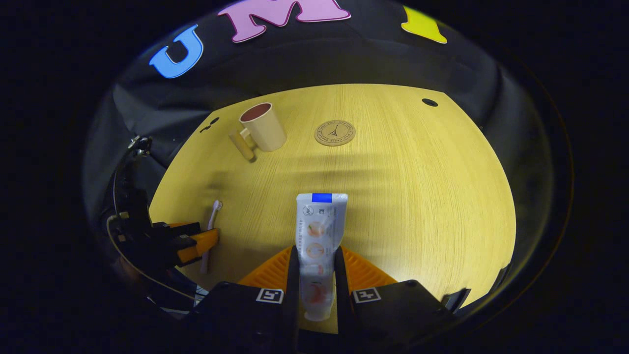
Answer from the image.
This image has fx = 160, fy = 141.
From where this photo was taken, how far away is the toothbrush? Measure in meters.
0.289m
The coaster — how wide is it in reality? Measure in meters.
0.088m
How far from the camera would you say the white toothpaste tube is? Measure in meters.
0.125m
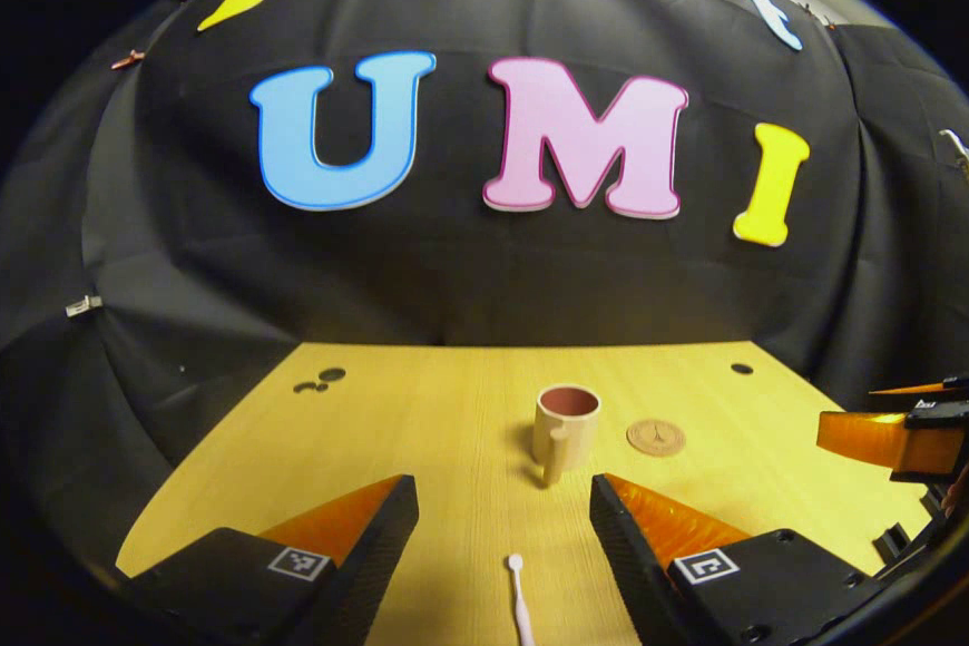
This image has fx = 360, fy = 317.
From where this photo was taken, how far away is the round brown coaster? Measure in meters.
0.467m
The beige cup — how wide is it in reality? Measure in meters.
0.066m
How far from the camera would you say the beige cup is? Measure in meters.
0.353m
